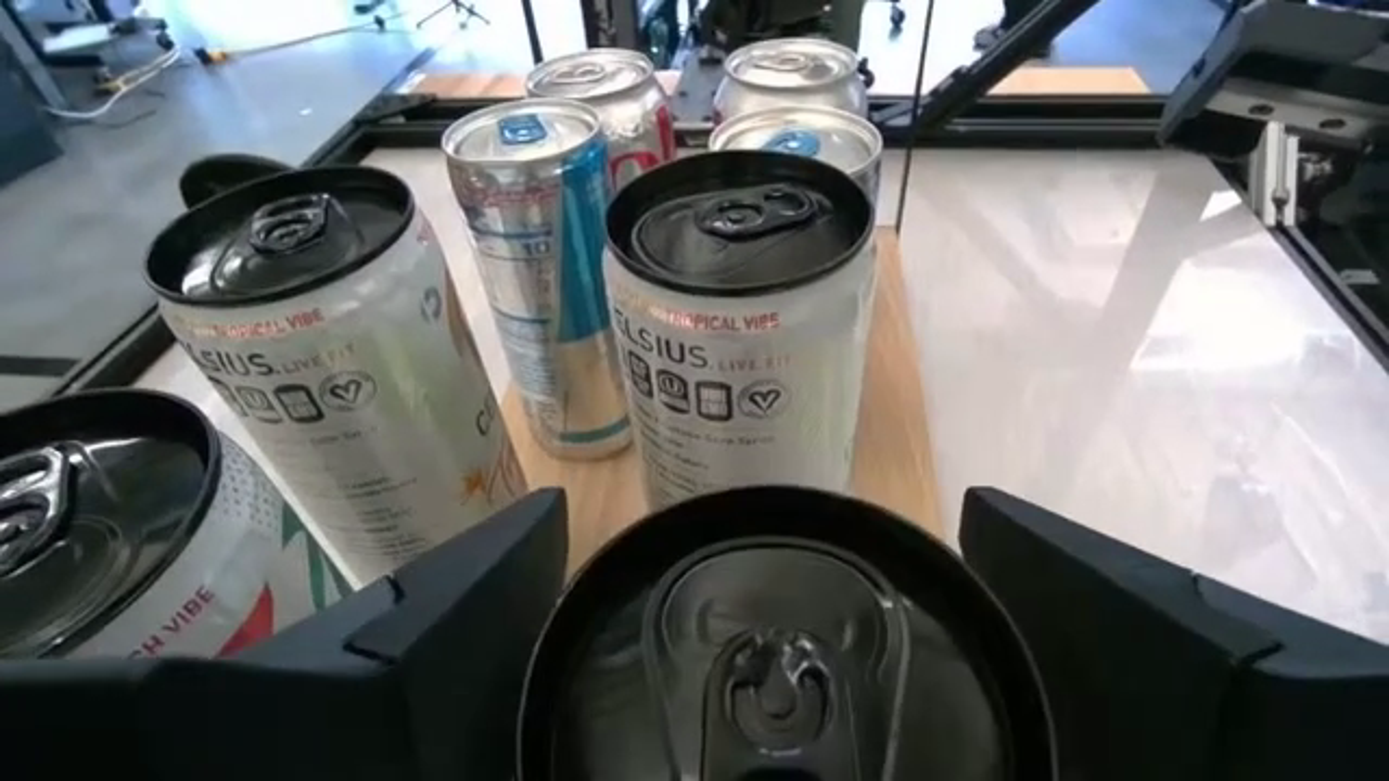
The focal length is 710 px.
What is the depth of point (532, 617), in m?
0.090
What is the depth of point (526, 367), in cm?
27.3
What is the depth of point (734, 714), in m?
0.077
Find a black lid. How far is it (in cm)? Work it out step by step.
Pixel: (734, 224)
Opposite edges: (608, 222), (871, 222)
Span in the image = 871 - 608 = 263 px
True span: about 5.6 cm
Distance from the camera = focal length * true span / span in the image = 710 * 5.6 / 263 = 15.1 cm
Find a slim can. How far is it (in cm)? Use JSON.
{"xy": [166, 562], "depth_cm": 9.6}
